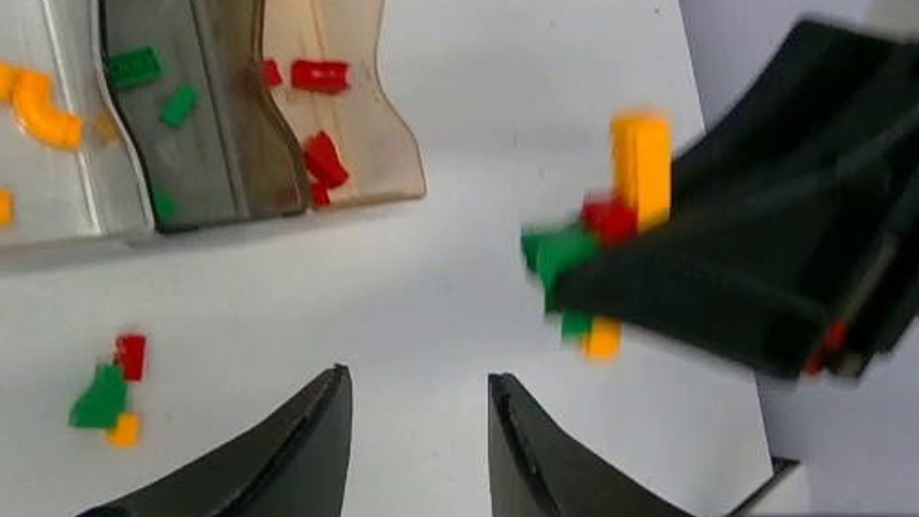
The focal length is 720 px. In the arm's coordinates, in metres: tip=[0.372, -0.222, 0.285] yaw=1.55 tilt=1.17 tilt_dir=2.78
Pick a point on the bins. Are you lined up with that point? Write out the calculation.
Bins: pixel (323, 30)
Going straight down, the gripper lands at: (99, 401)
Offset right in the image ≈ 0.113 m
Offset up in the image ≈ 0.240 m
Image right, in the arm's axes = (cos(yaw), sin(yaw)) = (cos(1.55), sin(1.55)) = (0.021, 1.000)
Image up, in the arm's axes = (-sin(yaw), cos(yaw)) = (-1.000, 0.021)
Move = offset right * image right + offset up * image up = 0.113 * (0.021, 1.000) + 0.240 * (-1.000, 0.021) = (-0.238, 0.118) m
Goal = tip + move = (0.372, -0.222) + (-0.238, 0.118) = (0.134, -0.104) m
Length of the move = sqrt((-0.238)^2 + 0.118^2) = 0.266 m
Lined up (within 0.02 m)? 0.266 >= 0.02, so no
